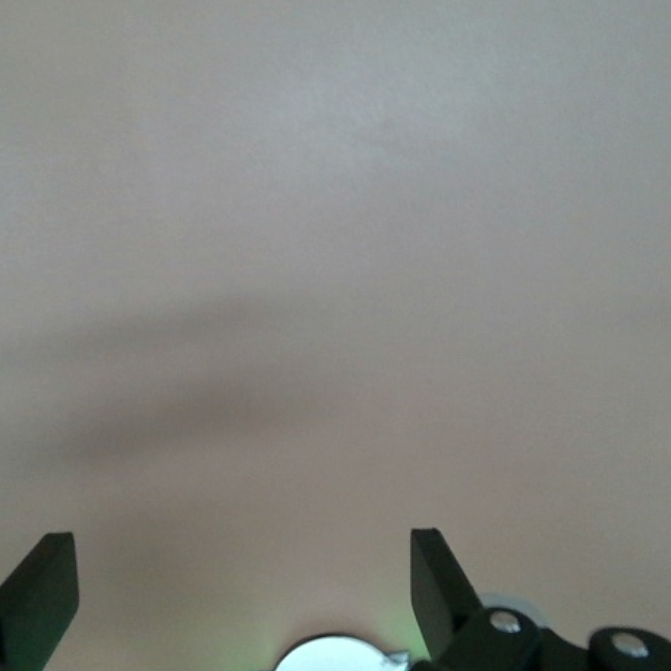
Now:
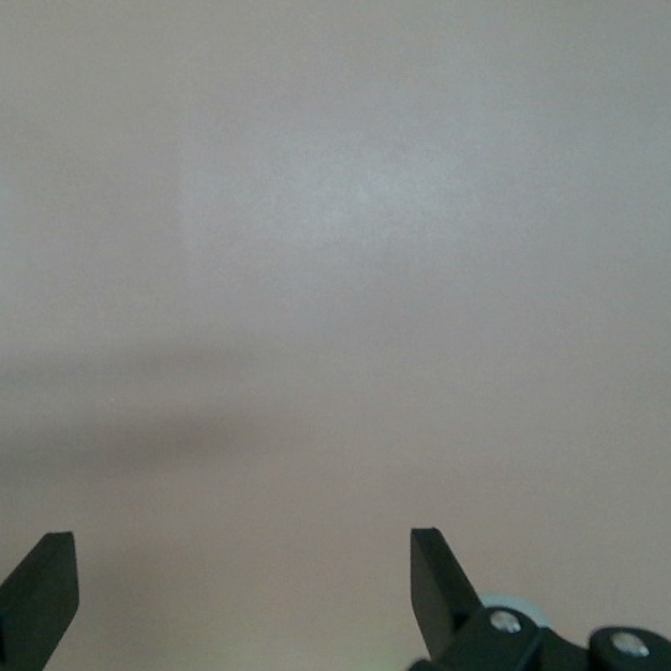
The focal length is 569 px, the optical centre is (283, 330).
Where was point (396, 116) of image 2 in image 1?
out of view
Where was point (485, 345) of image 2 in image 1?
[514, 231]
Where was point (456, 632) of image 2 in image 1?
on the gripper
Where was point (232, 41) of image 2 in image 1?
out of view
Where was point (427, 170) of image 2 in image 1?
[428, 18]
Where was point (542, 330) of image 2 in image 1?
[584, 207]
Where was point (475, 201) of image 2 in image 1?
[492, 51]
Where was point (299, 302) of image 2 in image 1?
[287, 200]
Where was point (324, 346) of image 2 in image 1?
[321, 250]
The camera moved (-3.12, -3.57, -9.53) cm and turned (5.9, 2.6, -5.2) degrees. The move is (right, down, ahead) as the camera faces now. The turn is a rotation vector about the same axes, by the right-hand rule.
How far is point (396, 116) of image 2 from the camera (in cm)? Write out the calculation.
Same point in image 1: out of view, so can't triangulate
Estimated depth ~ 61.9 cm
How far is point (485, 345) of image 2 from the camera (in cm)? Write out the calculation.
Same point in image 1: (514, 231)
Lens distortion: small
Corrected for the turn = (514, 231) rotated by (-5.9, -2.6, 5.2) degrees = (487, 311)
Parallax in y = 311 - 345 = -34 px
Pixels from centre = 311 - 330 = -19 px
Depth = (focal length * move down - pixels from centre * move ahead) / parallax = (569 * (-3.57) - (-19) * (-9.53)) / (-34) = (-2031.33 - 181.07) / (-34) = -2212.4 / (-34) = 65.1 cm
